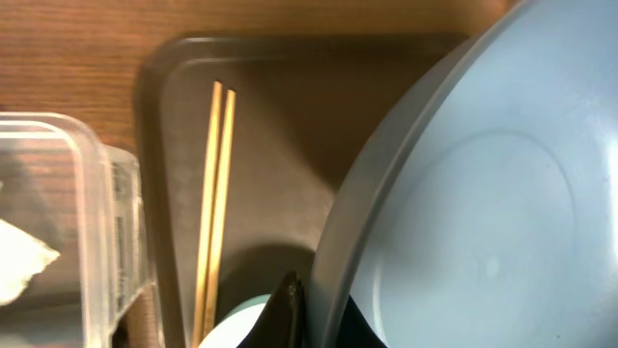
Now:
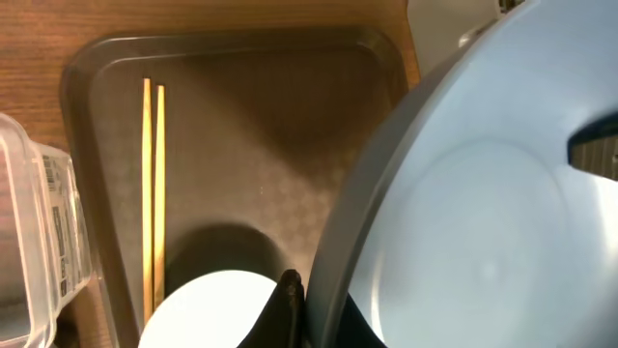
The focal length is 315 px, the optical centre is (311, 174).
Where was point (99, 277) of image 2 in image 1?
[154, 285]
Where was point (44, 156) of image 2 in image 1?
[113, 162]
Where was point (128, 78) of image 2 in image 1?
[201, 81]
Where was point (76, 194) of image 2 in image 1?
[139, 200]
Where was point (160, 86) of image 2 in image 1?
[231, 91]
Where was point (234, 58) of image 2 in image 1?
[309, 64]
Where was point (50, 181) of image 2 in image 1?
[116, 188]
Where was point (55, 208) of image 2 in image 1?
[119, 218]
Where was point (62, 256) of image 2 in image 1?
[121, 269]
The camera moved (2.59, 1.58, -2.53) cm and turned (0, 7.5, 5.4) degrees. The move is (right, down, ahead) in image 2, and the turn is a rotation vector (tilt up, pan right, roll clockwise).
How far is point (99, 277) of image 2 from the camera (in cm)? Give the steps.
In image 1: (154, 285)
Lens distortion: small
Without the rotation = (154, 285) rotated by (0, -7.5, -5.4) degrees = (111, 311)
Parallax in y = 311 - 277 = 34 px
Pixels from centre = 311 - 174 = 137 px
Depth = (focal length × move down - pixels from centre × move ahead) / parallax = (315 × 1.58 - 137 × (-2.53)) / 34 = (497.7 - (-346.61)) / 34 = 844.31 / 34 = 24.8 cm
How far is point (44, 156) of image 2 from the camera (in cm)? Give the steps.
In image 1: (113, 162)
Lens distortion: small
Without the rotation = (113, 162) rotated by (0, -7.5, -5.4) degrees = (50, 183)
Parallax in y = 183 - 156 = 27 px
Pixels from centre = 183 - 174 = 9 px
Depth = (focal length × move down - pixels from centre × move ahead) / parallax = (315 × 1.58 - 9 × (-2.53)) / 27 = (497.7 - (-22.77)) / 27 = 520.47 / 27 = 19.3 cm
